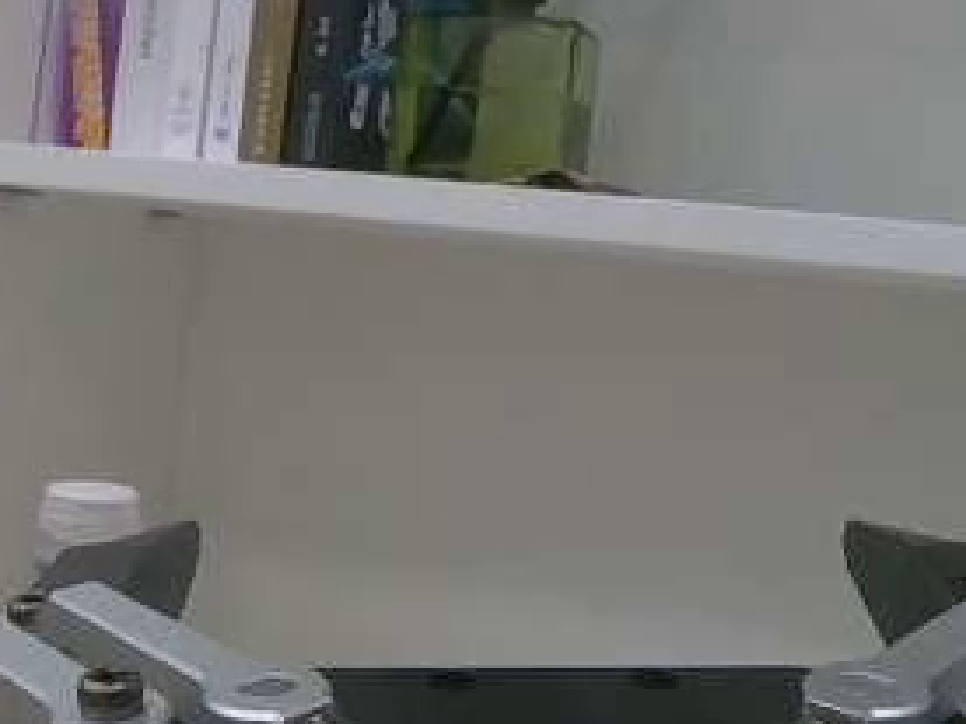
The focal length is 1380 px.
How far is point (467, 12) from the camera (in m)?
0.67
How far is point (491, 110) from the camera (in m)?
0.65
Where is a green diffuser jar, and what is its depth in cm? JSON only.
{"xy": [498, 75], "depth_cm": 65.1}
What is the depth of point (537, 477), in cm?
76.3
